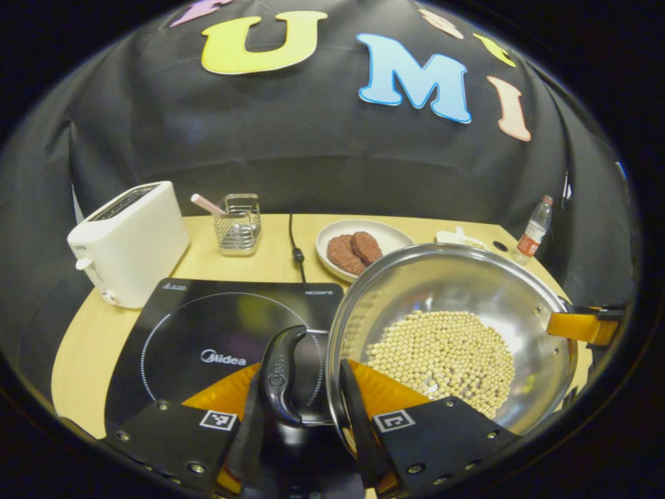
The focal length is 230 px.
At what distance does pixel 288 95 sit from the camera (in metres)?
0.411

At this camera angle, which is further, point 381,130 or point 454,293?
point 381,130

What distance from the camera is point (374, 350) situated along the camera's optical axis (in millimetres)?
187

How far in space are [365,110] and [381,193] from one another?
270 millimetres

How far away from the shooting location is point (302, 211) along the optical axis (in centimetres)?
61.6

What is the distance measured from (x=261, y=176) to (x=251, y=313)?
1.414 feet

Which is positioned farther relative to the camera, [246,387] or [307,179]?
[307,179]

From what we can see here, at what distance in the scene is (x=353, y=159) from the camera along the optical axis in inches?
21.33

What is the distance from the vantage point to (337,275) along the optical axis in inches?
15.09

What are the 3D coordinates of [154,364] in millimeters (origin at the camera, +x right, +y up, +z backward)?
(-194, -147, -153)

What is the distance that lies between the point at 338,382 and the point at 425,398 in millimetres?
53

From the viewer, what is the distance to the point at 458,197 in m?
0.632

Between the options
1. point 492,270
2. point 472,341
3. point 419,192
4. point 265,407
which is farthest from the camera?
point 419,192

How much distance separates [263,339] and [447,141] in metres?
0.706

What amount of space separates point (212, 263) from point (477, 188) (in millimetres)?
811

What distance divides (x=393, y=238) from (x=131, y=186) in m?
0.765

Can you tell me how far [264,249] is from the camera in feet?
1.469

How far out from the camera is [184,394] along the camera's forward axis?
136 millimetres

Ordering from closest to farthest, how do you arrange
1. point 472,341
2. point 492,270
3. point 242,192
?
point 472,341, point 492,270, point 242,192

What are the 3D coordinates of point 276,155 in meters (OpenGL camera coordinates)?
(-0.138, 0.273, -0.505)

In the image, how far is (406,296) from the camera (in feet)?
0.744

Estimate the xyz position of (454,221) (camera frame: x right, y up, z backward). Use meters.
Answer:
(0.400, 0.104, -0.644)

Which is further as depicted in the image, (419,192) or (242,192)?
(419,192)
